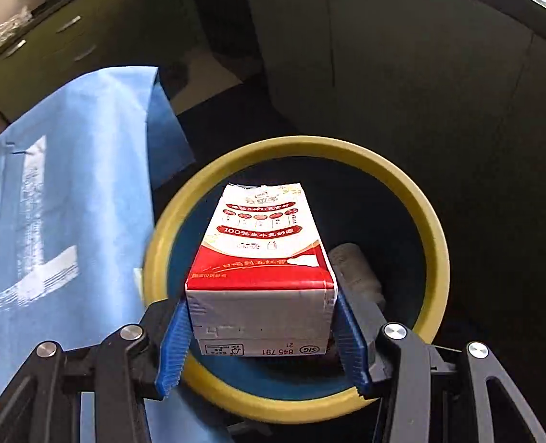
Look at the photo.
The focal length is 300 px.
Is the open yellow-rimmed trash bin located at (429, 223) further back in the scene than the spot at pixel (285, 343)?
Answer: Yes
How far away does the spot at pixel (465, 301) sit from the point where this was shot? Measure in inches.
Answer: 25.4 in
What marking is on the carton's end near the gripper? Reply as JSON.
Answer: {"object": "carton", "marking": "printed numbers and a small SIG logo, upside down"}
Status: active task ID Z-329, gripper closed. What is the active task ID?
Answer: Z-329
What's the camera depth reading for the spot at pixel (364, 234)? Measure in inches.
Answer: 11.4 in
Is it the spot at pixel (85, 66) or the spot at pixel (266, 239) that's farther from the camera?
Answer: The spot at pixel (85, 66)
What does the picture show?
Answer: A black gripper with blue finger pads holds a red and white carton over an open round bin with a yellow rim, beside a blue cloth with pale tape on it.
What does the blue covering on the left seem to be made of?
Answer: Fabric or a cloth-like sheet
